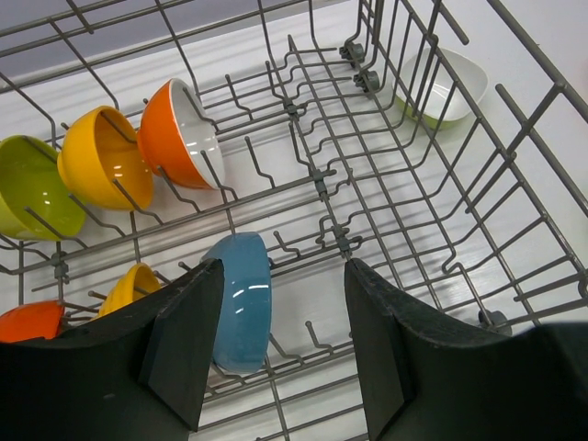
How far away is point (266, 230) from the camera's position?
1.325ft

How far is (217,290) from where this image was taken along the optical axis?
5.56 inches

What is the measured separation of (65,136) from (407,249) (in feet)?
1.164

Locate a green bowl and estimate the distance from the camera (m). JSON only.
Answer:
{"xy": [32, 197], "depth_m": 0.388}

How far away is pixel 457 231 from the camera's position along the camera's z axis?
38.9 cm

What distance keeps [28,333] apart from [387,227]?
0.333m

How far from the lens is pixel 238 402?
339 millimetres

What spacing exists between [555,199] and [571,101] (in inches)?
11.01

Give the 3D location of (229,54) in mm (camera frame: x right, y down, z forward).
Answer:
(-95, -242, 507)

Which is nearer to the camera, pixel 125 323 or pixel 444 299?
pixel 125 323

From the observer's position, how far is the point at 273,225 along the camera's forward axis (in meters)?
0.405

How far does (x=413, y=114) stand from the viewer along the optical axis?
15.09 inches

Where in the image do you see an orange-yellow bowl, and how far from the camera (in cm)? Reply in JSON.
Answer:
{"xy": [101, 170], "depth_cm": 32.2}

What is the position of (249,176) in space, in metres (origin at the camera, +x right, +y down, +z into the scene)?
(-0.056, -0.058, 0.429)

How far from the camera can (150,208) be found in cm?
41.8

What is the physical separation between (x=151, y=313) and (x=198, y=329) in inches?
1.18

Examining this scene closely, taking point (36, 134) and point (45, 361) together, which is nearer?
point (45, 361)

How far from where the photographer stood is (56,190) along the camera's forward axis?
40.3cm

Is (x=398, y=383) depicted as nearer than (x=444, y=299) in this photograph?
Yes

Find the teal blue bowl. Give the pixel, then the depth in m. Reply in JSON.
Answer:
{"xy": [241, 303], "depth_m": 0.257}

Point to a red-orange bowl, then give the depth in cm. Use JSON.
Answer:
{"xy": [28, 322], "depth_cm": 27.2}
